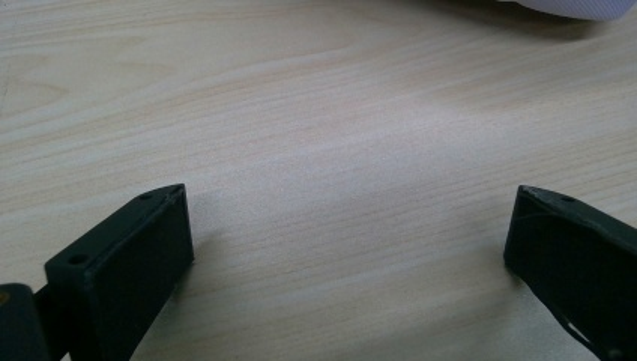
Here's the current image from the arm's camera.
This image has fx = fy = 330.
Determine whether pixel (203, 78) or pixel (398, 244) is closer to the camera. pixel (398, 244)
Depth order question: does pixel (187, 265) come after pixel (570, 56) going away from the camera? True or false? false
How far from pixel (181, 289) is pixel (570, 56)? 17.3 cm
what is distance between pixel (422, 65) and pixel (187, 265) 11.5 cm
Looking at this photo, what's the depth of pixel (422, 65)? 13.3 cm
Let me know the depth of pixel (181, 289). 9.8 cm
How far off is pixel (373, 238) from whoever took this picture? 10.3 cm
